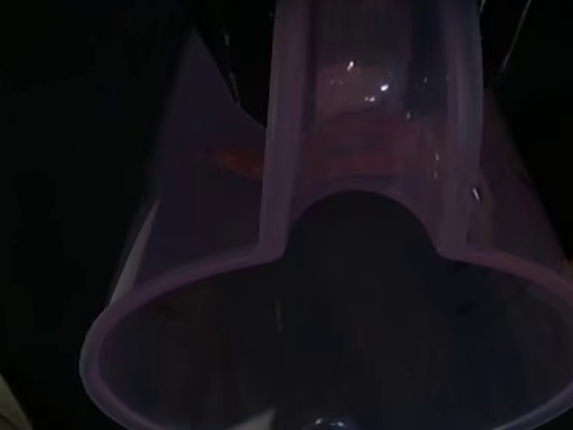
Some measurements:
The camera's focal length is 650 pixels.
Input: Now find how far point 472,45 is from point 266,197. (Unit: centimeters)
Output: 3.1 centimeters
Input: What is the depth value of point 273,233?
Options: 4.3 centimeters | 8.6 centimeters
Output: 8.6 centimeters
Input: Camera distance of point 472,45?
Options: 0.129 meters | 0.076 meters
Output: 0.076 meters
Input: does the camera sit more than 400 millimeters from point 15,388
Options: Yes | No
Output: Yes
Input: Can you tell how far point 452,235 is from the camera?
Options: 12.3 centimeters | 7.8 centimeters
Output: 7.8 centimeters
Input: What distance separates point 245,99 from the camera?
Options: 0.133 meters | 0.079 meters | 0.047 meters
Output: 0.079 meters
